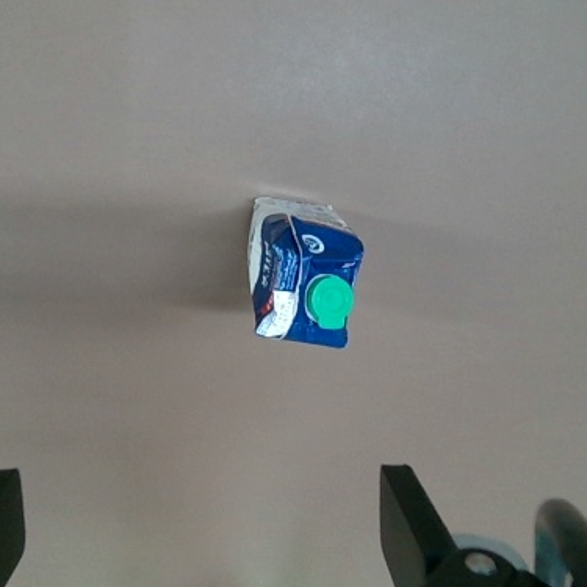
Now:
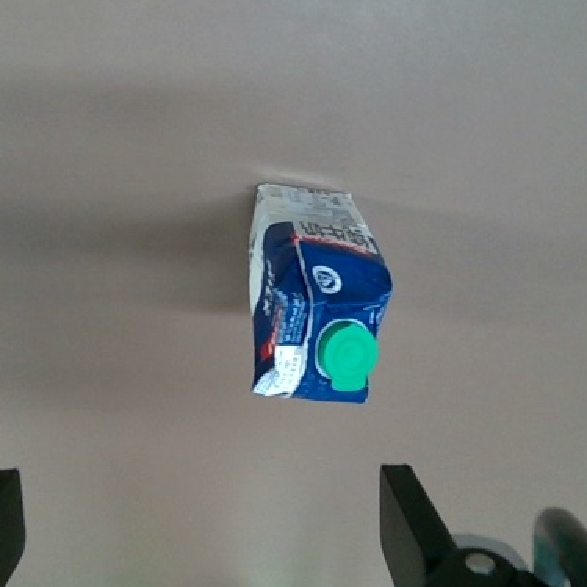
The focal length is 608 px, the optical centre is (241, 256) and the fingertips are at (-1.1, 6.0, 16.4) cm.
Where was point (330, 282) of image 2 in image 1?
[316, 246]
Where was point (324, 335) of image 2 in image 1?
[312, 285]
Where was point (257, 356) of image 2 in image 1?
[257, 315]
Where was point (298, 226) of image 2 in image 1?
[289, 214]
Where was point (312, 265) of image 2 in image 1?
[301, 233]
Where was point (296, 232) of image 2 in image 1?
[288, 216]
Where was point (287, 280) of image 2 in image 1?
[282, 241]
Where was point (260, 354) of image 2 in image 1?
[260, 312]
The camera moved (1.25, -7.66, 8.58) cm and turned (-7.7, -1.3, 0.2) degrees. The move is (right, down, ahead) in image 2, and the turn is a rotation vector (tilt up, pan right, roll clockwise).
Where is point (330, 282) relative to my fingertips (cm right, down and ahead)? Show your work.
Match in image 1: (316, 246)
Lens distortion: small
Without the rotation = (316, 246) rotated by (7.7, 1.3, -0.2) degrees = (331, 163)
Shift in y = 163 − 282 = -119 px
Pixels from centre = 163 − 256 = -93 px
Depth = (focal length × move down − pixels from centre × move ahead) / shift = (608 × (-7.66) − (-93) × 8.58) / (-119) = (-4657.28 − (-797.94)) / (-119) = -3859.34 / (-119) = 32.4 cm
Right of the camera = (x − centre x) × depth / focal length = (330 − 241) × 32.4 / 608 = 4.7 cm
Down from the camera = (y − centre y) × depth / focal length = (282 − 256) × 32.4 / 608 = 1.4 cm
From the fingertips = (right, down, depth) − fingertips = (4.7, 1.4, 32.4) − (-1.1, 6.0, 16.4) = (5.8, -4.6, 16.0) cm
Is that point where the fingertips would close? no
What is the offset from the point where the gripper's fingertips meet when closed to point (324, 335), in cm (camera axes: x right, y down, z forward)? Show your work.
Match in image 1: (312, 285)
Lens distortion: small
Without the rotation = (312, 285) rotated by (7.7, 1.3, -0.2) degrees = (326, 203)
Shift in y = 203 − 335 = -132 px
Pixels from centre = 203 − 256 = -53 px
Depth = (focal length × move down − pixels from centre × move ahead) / shift = (608 × (-7.66) − (-53) × 8.58) / (-132) = (-4657.28 − (-454.74)) / (-132) = -4202.54 / (-132) = 31.8 cm
Right of the camera = (x − centre x) × depth / focal length = (324 − 241) × 31.8 / 608 = 4.3 cm
Down from the camera = (y − centre y) × depth / focal length = (335 − 256) × 31.8 / 608 = 4.1 cm
From the fingertips = (right, down, depth) − fingertips = (4.3, 4.1, 31.8) − (-1.1, 6.0, 16.4) = (5.4, -1.9, 15.4) cm
Is that point where the fingertips would close? no
